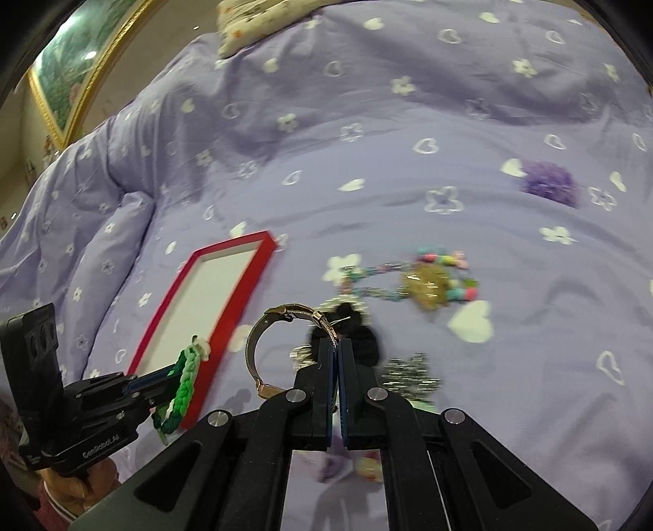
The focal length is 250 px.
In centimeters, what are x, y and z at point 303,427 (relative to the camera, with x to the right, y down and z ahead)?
(-0.9, 4.5, 6.8)

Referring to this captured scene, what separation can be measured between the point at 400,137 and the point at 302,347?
0.369 meters

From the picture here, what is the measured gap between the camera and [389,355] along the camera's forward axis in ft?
0.640

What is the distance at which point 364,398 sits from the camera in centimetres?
7.7

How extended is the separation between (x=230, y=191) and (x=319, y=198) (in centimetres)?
26.1

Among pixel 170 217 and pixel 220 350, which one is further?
pixel 170 217

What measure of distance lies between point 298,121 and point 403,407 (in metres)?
0.530

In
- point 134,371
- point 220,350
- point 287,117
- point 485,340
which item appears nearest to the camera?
point 485,340

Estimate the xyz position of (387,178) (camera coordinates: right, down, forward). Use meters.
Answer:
(0.080, -0.145, 0.333)

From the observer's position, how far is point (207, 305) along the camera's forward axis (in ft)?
1.156

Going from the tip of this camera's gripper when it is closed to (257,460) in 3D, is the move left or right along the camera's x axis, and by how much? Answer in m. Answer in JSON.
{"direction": "left", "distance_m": 0.020}

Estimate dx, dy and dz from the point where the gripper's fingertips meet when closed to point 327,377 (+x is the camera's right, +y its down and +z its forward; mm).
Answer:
(-3, 0, -39)

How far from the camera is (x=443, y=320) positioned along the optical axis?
7.57 inches

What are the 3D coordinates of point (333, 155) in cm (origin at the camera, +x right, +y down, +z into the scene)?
(0.3, -22.7, 41.8)

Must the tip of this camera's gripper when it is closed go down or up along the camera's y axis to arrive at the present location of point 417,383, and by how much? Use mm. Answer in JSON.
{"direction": "down", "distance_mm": 41}

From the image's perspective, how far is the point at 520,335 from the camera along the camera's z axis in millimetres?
151

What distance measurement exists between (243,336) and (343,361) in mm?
206

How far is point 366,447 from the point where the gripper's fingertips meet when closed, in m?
0.067

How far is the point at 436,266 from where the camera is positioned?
20.3 centimetres

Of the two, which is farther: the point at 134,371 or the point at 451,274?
the point at 134,371

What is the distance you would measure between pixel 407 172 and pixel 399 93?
196mm

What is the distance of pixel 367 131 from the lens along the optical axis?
1.322 ft

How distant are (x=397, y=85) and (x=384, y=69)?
44mm

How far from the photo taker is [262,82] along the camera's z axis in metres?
0.406

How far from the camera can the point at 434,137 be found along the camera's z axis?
341 mm

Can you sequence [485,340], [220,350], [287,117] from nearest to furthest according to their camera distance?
1. [485,340]
2. [220,350]
3. [287,117]

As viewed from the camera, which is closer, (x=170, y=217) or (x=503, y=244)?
(x=503, y=244)
